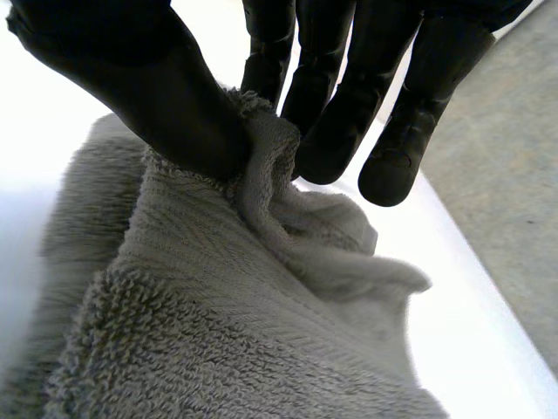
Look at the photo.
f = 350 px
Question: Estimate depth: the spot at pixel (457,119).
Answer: 73.3cm.

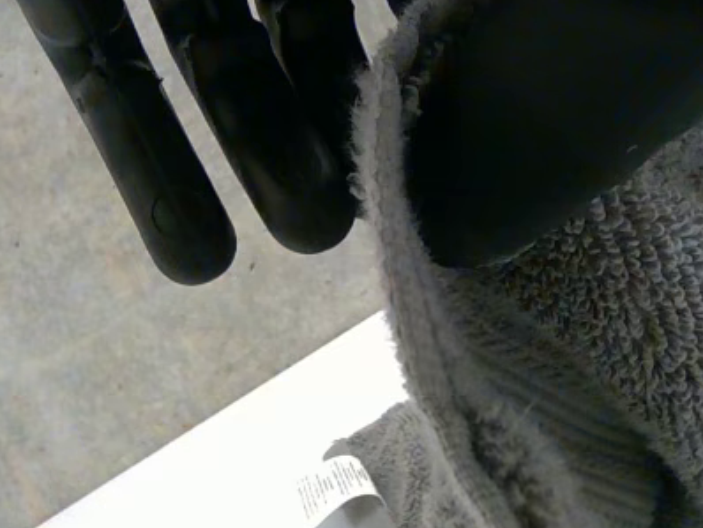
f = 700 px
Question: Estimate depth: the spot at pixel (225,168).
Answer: 63.4cm.

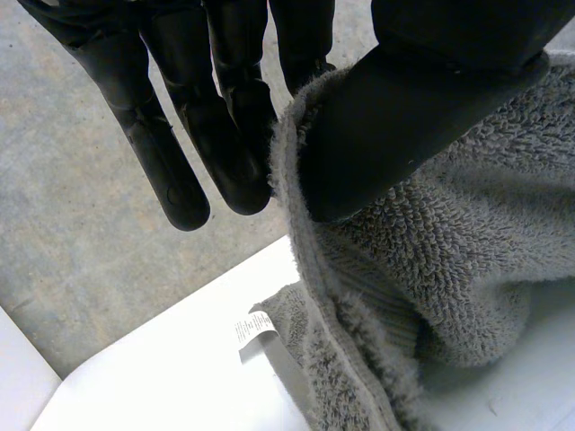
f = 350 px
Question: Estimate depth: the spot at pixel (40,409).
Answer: 49.8cm.

